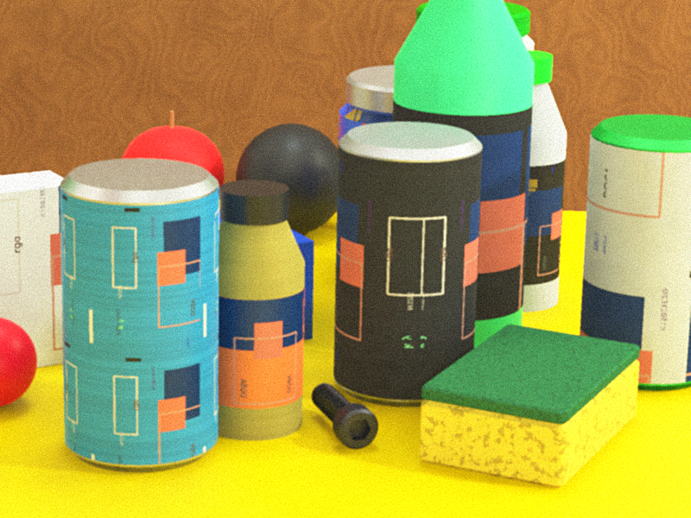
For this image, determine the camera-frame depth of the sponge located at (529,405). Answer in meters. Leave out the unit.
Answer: 0.836
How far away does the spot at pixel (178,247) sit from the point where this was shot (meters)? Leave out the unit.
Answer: 0.822
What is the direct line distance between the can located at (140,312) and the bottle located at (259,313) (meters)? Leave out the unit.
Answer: 0.065
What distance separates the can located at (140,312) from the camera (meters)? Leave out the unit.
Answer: 0.824
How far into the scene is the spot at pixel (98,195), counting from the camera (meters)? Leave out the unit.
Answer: 0.815
